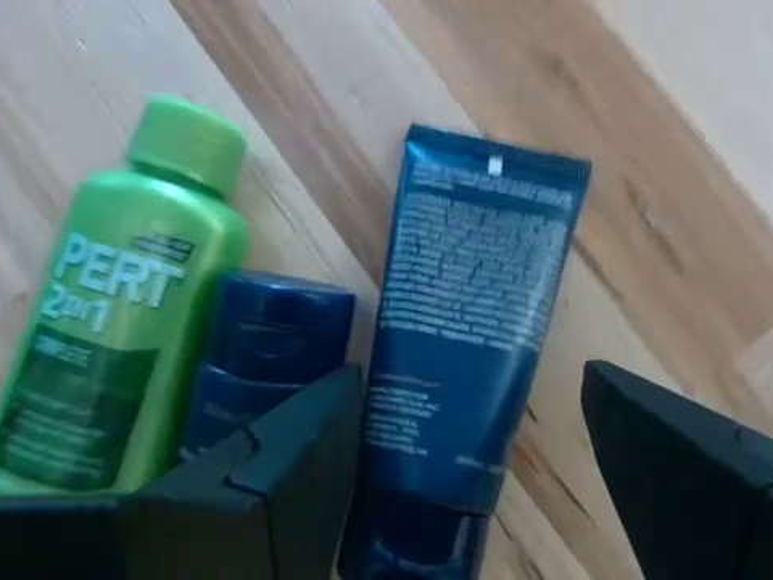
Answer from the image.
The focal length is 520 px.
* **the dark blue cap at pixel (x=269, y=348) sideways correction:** Left by 4.2 cm.
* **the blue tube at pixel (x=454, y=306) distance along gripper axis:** 0.6 cm.
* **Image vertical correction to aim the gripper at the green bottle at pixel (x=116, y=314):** Up.
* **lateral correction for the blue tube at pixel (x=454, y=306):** Left by 0.6 cm.
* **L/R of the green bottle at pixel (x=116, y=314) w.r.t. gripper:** Left.
